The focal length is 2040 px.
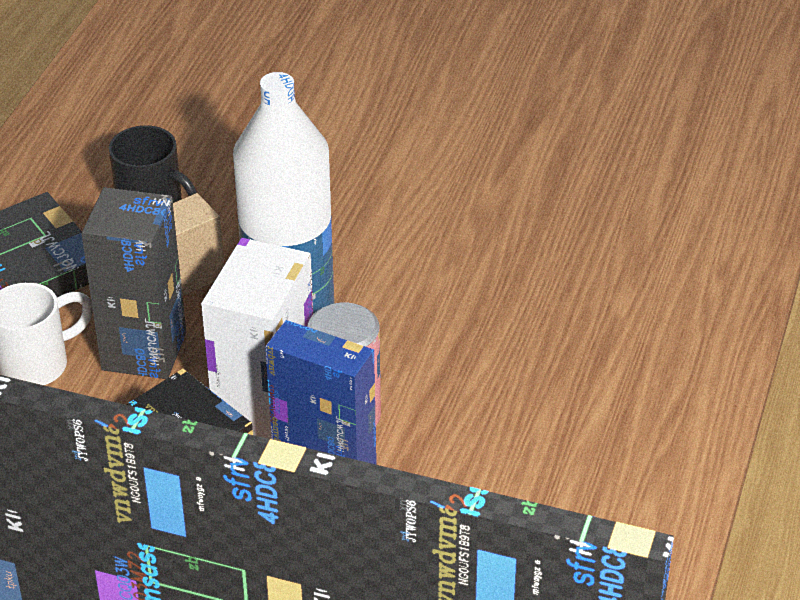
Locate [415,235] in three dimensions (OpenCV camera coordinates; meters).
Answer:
(0.016, -0.068, 2.144)

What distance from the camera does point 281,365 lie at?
1771 mm

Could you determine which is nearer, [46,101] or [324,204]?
[324,204]

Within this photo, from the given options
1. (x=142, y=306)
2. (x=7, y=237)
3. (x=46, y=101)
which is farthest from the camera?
(x=46, y=101)

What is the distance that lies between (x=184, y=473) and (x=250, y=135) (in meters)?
0.684

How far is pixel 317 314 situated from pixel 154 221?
0.571ft

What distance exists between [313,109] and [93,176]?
26.4 cm

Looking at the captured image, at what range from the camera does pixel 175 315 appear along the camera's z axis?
6.510ft

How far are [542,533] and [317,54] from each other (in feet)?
4.320

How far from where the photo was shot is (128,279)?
1.905 metres

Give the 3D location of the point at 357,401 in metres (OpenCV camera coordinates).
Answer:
(-0.037, 0.088, 1.761)

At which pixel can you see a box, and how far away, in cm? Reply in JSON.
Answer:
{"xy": [322, 392], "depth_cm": 176.8}

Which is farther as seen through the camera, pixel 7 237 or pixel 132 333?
pixel 7 237

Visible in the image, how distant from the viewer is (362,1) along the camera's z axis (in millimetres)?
2462

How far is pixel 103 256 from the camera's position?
6.205ft

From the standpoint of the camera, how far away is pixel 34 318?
2.005 meters

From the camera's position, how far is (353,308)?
1.883 metres

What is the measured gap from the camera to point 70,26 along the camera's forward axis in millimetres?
3986
